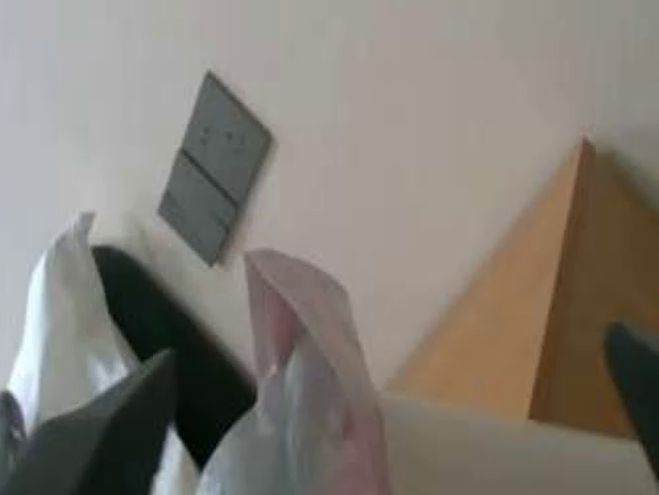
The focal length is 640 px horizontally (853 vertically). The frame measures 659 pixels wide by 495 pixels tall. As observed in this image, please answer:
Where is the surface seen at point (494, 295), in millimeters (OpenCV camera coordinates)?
(139, 30, 537)

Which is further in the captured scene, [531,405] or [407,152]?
[407,152]

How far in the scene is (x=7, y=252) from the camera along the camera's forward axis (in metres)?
0.976

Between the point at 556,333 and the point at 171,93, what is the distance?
0.505 metres

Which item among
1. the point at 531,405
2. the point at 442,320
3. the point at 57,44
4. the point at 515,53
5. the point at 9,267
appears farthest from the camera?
the point at 9,267

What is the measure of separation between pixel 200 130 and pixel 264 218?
0.338 ft

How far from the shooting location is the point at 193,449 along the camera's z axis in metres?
0.800

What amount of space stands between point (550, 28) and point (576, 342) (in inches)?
9.56

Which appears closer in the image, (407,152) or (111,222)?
(407,152)

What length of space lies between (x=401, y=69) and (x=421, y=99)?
1.12 inches

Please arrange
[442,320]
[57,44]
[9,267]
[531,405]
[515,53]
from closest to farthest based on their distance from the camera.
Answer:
1. [531,405]
2. [515,53]
3. [442,320]
4. [57,44]
5. [9,267]

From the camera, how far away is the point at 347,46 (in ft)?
2.082

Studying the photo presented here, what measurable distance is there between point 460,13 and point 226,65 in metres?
0.257

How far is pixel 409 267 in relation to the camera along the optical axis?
0.697 m

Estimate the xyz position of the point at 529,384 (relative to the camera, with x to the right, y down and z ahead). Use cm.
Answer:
(11.2, 5.8, 35.5)

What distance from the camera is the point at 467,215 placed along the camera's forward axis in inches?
25.44

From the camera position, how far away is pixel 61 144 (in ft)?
2.779

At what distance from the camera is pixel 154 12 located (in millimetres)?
712

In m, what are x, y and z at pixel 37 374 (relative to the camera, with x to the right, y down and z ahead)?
(-0.352, 0.115, 0.778)

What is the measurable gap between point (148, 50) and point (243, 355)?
307 millimetres

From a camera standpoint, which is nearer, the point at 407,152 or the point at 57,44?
the point at 407,152

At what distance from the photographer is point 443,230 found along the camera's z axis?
2.176 ft

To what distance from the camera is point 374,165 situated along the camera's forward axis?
0.669m
